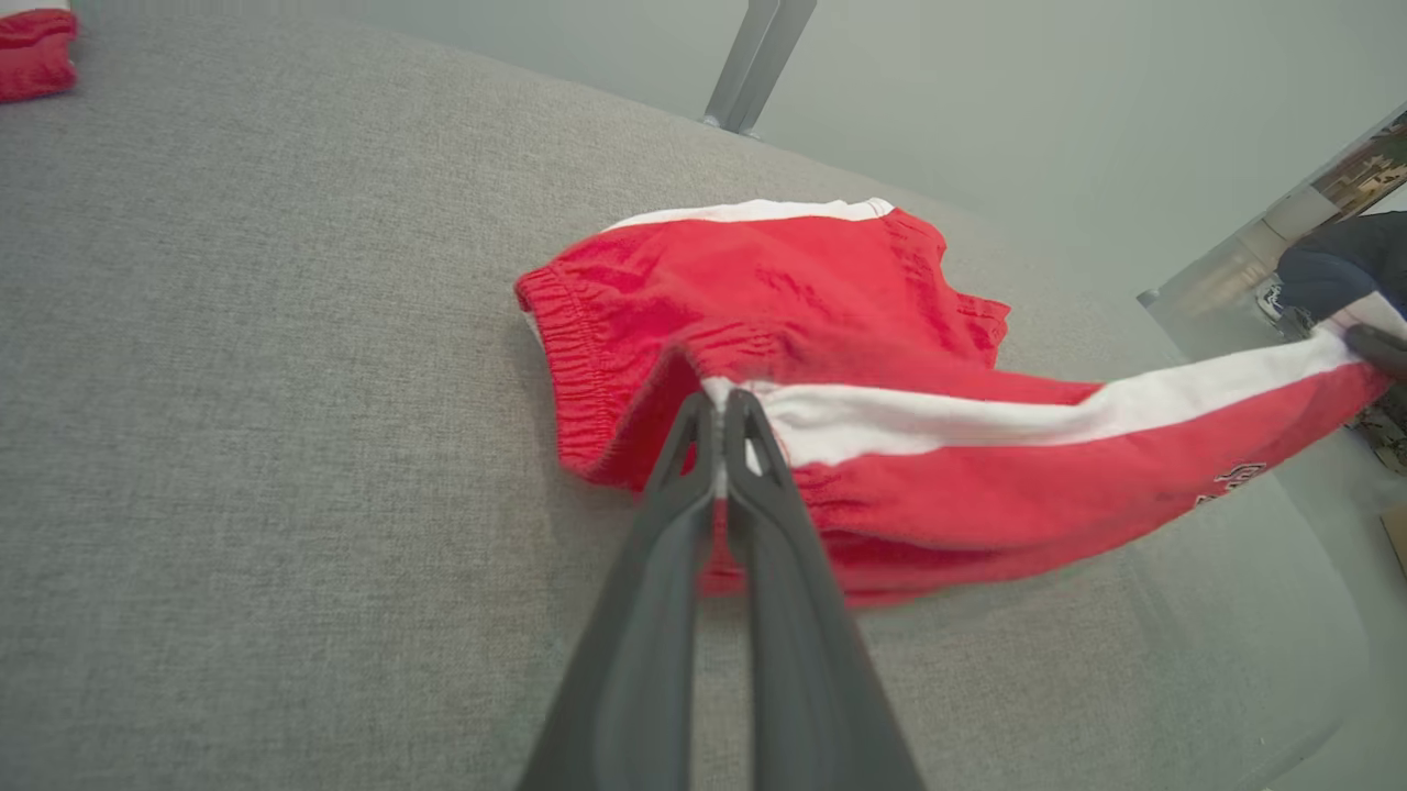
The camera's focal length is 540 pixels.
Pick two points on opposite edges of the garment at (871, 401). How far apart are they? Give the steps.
Real size: about 25.6 cm
Endpoints: (541, 339), (1254, 475)
Apparent size = sqrt((1254 - 541)^2 + (475 - 339)^2) = 726 px
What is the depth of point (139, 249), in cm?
17.6
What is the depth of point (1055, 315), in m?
0.447
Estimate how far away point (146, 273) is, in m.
0.173
